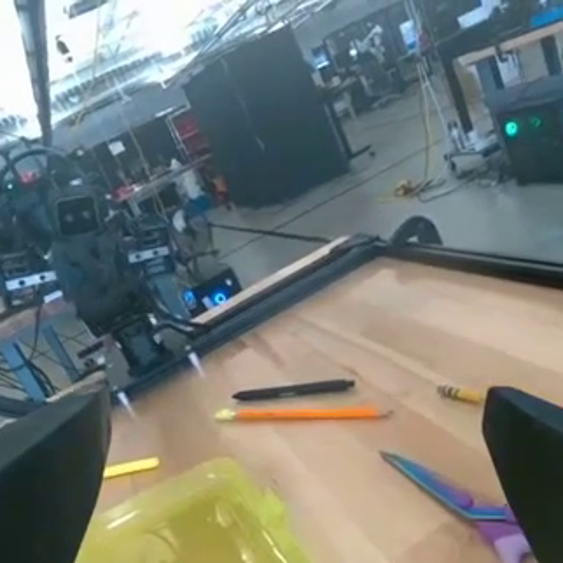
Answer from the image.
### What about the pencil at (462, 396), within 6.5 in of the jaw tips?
no

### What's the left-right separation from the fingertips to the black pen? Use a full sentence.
Lining my fingers up with the black pen takes a sideways move of 2.3 in right.

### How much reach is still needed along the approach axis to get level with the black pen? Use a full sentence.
In the pointing direction, the distance still to close between the jaws and the black pen is 15.1 in.

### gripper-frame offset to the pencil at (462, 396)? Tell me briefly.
Move 5.9 in right, 6.3 in down and 11.5 in forward.

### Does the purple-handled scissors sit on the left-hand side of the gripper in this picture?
no

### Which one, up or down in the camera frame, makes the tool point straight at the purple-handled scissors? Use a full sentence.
In my own camera frame, to point at the purple-handled scissors I have to go down.

